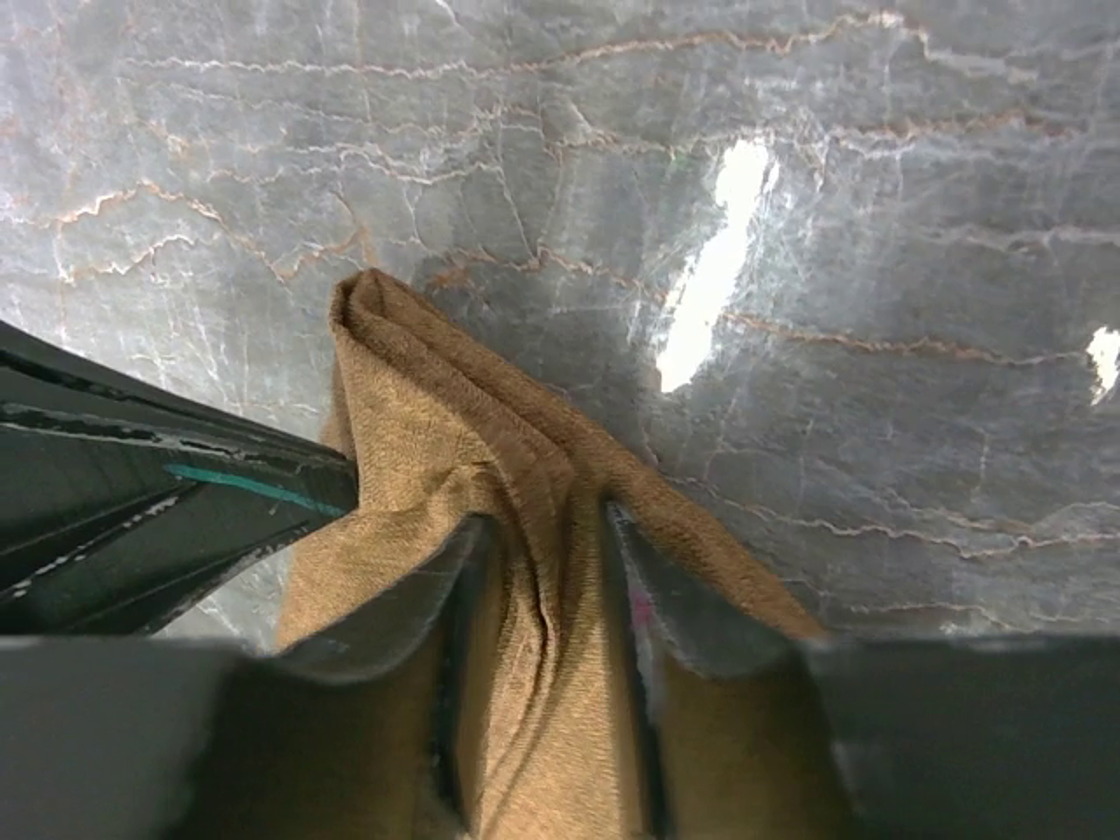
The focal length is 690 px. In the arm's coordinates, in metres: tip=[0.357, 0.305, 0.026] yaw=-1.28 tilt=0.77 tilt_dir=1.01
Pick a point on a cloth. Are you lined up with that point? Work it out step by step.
Cloth: pixel (448, 433)
Going straight down, the gripper lands at: (547, 517)
Error right in the image ≈ -0.016 m
Error up in the image ≈ 0.020 m
Image right, in the arm's axes = (cos(yaw), sin(yaw)) = (cos(-1.28), sin(-1.28)) = (0.287, -0.958)
Image up, in the arm's axes = (-sin(yaw), cos(yaw)) = (0.958, 0.287)
Move = error right × image right + error up × image up = -0.016 × (0.287, -0.958) + 0.020 × (0.958, 0.287) = (0.015, 0.021) m
New position = tip + move = (0.357, 0.305) + (0.015, 0.021) = (0.372, 0.326) m
Length of the move = √(0.015² + 0.021²) = 0.026 m
Lined up (within 0.02 m)? 0.026 ≥ 0.02, so no
